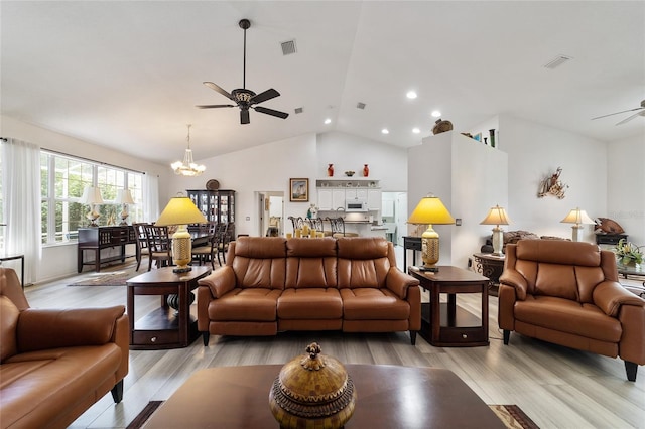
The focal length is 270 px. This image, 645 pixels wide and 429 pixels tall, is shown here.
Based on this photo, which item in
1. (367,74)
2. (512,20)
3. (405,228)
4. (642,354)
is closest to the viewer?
(642,354)

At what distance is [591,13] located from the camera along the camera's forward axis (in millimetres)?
2918

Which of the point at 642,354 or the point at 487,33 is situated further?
the point at 487,33

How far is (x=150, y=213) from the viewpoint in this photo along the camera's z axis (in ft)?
25.1

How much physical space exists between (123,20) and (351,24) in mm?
2755

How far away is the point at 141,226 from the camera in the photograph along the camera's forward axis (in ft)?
17.3

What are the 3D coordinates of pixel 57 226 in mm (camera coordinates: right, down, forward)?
(-5195, 228, 5211)

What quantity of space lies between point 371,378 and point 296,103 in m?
5.92

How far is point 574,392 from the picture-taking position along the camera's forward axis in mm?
1874

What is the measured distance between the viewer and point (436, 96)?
17.2ft

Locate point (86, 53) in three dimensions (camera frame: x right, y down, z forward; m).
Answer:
(-2.85, -1.94, 3.21)

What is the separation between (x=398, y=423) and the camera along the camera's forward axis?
1.04 meters

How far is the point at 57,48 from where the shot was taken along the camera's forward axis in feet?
10.00

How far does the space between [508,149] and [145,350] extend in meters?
6.76

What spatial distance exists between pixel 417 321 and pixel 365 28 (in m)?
3.93

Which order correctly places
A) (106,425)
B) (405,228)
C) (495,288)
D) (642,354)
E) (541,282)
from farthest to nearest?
(405,228) → (495,288) → (541,282) → (642,354) → (106,425)

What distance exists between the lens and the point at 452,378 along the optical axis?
1.35 metres

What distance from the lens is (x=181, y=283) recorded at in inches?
96.8

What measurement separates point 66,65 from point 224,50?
1926mm

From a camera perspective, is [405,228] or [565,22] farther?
[405,228]

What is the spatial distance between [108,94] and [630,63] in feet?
24.5

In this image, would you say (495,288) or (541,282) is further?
(495,288)

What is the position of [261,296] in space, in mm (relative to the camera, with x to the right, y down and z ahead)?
(-605, 814, 2631)
